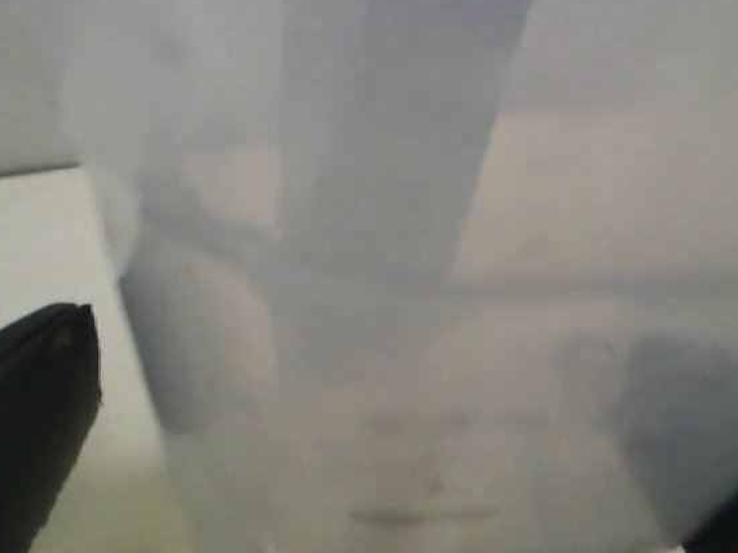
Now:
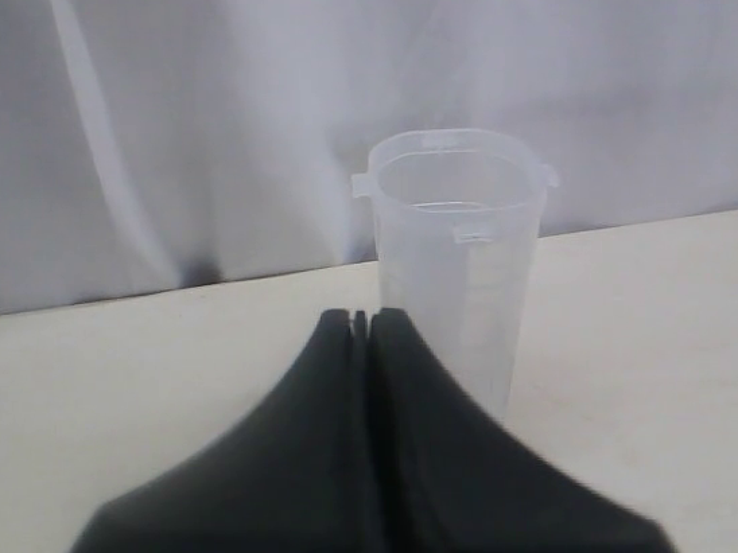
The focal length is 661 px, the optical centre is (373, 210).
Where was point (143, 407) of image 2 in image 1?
out of view
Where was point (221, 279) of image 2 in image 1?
out of view
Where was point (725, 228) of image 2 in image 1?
out of view
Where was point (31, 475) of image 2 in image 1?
out of view
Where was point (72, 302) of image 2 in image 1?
out of view
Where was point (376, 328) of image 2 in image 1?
on the gripper
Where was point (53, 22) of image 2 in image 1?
out of view
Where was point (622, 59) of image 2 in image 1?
out of view
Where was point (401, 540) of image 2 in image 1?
on the gripper
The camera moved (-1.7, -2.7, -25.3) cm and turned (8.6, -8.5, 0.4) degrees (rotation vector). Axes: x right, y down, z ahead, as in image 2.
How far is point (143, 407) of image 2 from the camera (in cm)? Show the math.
Match in image 1: out of view, so can't triangulate
Depth by eye ~ 39.6 cm
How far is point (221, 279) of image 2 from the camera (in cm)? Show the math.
Match in image 1: out of view, so can't triangulate
Depth by eye ~ 50.0 cm
